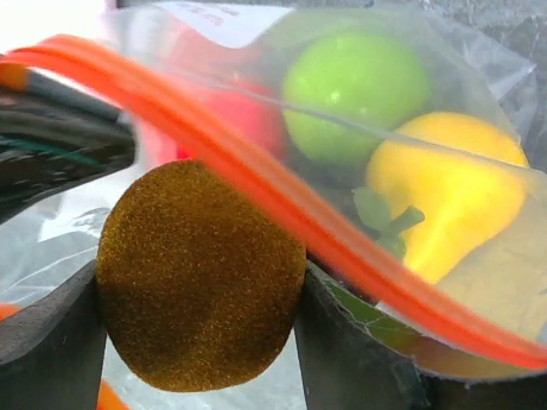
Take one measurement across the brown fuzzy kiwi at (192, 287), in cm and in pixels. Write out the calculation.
Real size ≈ 5.7 cm
Endpoints: (107, 221), (278, 354)
Size in pixels = √((278 - 107)² + (354 - 221)²) = 217 px
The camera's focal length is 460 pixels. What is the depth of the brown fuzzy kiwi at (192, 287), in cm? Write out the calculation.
Depth = focal length × real size / size in pixels = 460 × 5.7 / 217 = 12.1 cm
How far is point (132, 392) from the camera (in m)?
0.379
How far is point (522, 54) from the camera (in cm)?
26.0
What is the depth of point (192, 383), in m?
0.122
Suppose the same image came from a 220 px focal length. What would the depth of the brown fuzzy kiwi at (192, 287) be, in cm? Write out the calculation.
Depth = focal length × real size / size in pixels = 220 × 5.7 / 217 = 5.8 cm
